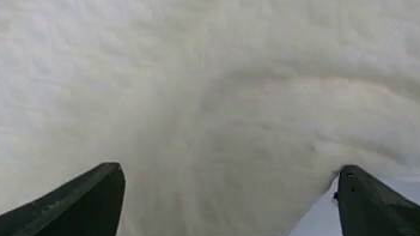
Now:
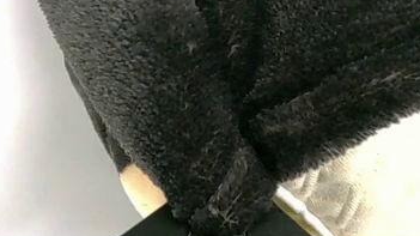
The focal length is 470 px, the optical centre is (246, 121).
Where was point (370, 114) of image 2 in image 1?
moved
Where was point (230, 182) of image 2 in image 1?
moved
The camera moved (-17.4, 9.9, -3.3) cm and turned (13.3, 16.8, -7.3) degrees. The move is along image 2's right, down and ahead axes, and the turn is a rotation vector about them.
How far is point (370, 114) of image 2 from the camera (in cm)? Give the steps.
Same point in image 1: it moved, so can't triangulate
Depth by eye ≈ 10.8 cm
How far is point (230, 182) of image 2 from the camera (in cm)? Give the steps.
Same point in image 1: it moved, so can't triangulate
Depth by eye ≈ 9.7 cm
